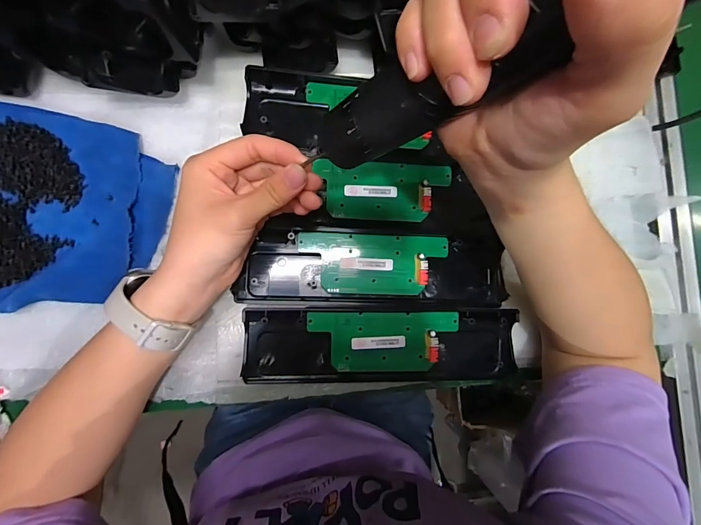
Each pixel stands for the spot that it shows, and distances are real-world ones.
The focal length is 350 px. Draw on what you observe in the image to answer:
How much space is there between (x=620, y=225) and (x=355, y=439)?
382mm

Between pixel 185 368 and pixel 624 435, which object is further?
pixel 185 368

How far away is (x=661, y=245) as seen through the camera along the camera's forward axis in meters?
0.362

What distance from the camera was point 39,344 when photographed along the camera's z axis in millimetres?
294

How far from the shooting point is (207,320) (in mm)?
305

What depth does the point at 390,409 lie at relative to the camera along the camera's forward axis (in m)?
0.457

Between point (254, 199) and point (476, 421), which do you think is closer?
point (254, 199)

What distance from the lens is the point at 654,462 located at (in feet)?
0.710

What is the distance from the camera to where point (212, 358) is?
0.306m

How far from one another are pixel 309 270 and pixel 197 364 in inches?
5.03

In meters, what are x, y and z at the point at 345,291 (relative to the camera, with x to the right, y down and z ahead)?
(-0.004, 0.026, 0.313)

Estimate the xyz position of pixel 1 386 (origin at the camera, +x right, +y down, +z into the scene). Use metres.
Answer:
(-0.293, 0.104, 0.289)

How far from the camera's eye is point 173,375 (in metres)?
0.304

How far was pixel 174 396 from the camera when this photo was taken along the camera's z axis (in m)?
0.304

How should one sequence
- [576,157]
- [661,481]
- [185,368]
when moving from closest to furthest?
[661,481]
[185,368]
[576,157]

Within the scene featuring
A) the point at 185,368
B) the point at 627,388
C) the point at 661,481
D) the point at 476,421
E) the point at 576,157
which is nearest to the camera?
the point at 661,481

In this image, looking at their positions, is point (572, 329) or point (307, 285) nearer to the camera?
point (572, 329)

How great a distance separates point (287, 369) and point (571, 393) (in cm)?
22.8

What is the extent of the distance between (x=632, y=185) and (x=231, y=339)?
419 millimetres

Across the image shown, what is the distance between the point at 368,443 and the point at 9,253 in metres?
0.407

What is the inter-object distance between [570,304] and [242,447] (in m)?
0.402

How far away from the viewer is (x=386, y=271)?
31.8cm

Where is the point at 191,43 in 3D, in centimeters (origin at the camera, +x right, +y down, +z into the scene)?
(-12.1, -16.7, 26.4)
